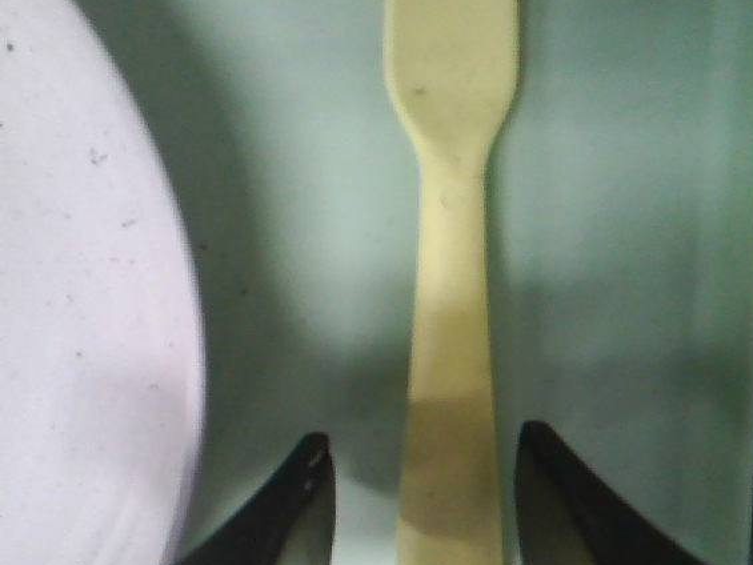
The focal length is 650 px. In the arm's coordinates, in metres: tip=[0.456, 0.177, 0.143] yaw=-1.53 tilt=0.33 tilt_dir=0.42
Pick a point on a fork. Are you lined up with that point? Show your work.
Fork: pixel (451, 328)
Where the gripper would land: (445, 459)
Gap right in the image ≈ 0.001 m
Gap up in the image ≈ 0.026 m
Image right, in the arm's axes = (cos(yaw), sin(yaw)) = (cos(-1.53), sin(-1.53)) = (0.041, -0.999)
Image up, in the arm's axes = (-sin(yaw), cos(yaw)) = (0.999, 0.041)
Move = gap right · image right + gap up · image up = 0.001 · (0.041, -0.999) + 0.026 · (0.999, 0.041) = (0.026, 0.000) m
Goal = tip + move = (0.456, 0.177) + (0.026, 0.000) = (0.482, 0.177) m
Length of the move = √(0.026² + 0.000²) = 0.026 m
Lined up (within 0.02 m)? 0.026 ≥ 0.02, so no
